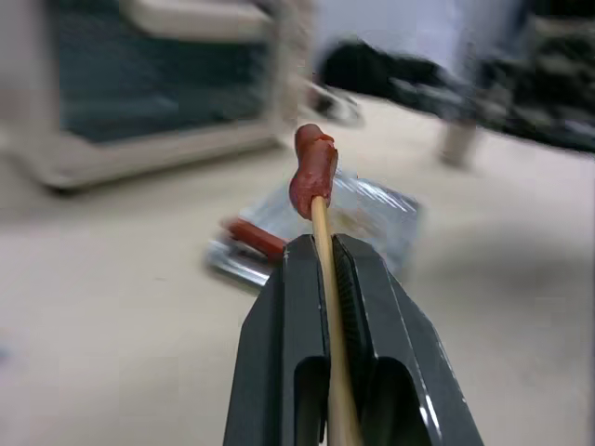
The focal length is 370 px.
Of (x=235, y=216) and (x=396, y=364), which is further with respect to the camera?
(x=235, y=216)

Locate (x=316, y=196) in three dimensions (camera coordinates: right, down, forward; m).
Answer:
(0.007, -0.010, 0.126)

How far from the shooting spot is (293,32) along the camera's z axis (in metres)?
0.419

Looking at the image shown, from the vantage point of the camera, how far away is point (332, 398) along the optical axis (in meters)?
0.066

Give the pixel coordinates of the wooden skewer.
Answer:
(327, 280)

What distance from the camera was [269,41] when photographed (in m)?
0.405

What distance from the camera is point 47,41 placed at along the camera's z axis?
0.887ft

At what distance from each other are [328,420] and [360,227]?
0.294 m

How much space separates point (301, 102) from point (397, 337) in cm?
45.8

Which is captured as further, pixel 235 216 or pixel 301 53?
pixel 301 53

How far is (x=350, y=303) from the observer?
2.81 inches

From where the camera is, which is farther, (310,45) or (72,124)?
(310,45)

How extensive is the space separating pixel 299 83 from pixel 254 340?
1.467 feet

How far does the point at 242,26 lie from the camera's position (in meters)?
0.336

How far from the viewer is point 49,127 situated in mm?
298

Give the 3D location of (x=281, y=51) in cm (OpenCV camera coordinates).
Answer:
(-1.7, -20.3, 42.4)

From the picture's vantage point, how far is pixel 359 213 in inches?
14.73

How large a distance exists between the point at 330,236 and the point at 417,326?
42 millimetres
